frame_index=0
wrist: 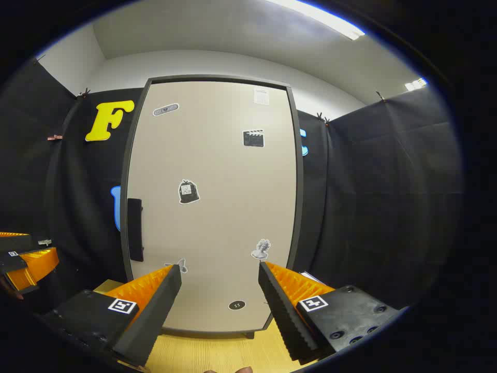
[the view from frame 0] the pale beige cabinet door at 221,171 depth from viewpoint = 11.8 in
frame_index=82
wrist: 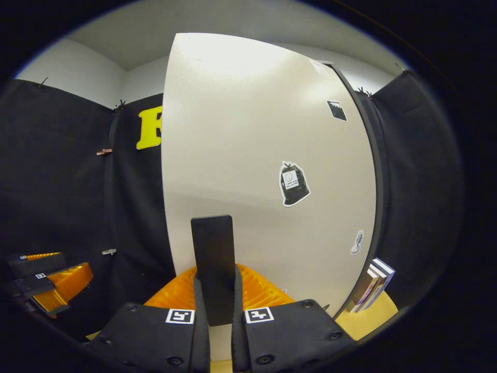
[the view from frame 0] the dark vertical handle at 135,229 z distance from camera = 10.1 in
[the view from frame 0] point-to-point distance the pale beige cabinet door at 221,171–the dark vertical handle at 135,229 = 8.4 in
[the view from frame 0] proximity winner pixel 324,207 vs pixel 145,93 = pixel 145,93
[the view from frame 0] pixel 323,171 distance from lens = 41.2 in
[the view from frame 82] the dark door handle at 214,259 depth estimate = 4.3 in
